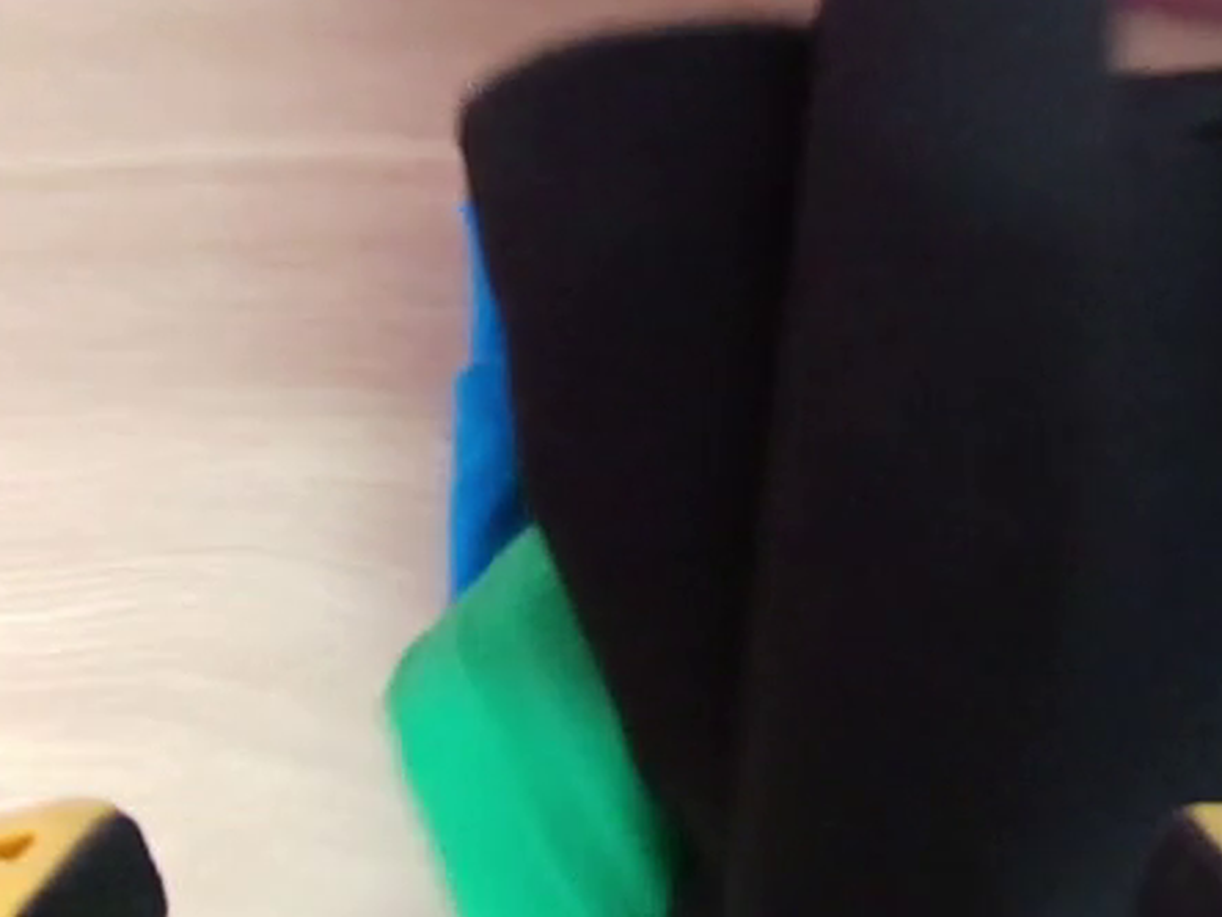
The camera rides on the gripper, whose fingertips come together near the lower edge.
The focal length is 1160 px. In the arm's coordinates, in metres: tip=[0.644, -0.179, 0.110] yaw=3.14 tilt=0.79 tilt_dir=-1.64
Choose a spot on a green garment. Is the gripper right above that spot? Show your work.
Green garment: at (527, 786)
Where the gripper would land: (634, 839)
Error right in the picture ≈ -0.012 m
Error up in the picture ≈ 0.006 m
Picture right, in the arm's axes = (cos(yaw), sin(yaw)) = (cos(3.14), sin(3.14)) = (-1.000, 0.002)
Picture up, in the arm's axes = (-sin(yaw), cos(yaw)) = (-0.002, -1.000)
Move = error right × picture right + error up × picture up = -0.012 × (-1.000, 0.002) + 0.006 × (-0.002, -1.000) = (0.012, -0.006) m
Goal = tip + move = (0.644, -0.179) + (0.012, -0.006) = (0.656, -0.185) m
Distance to move = √(0.012² + (-0.006)²) = 0.013 m
Lined up (within 0.02 m)? 0.013 < 0.02, so yes
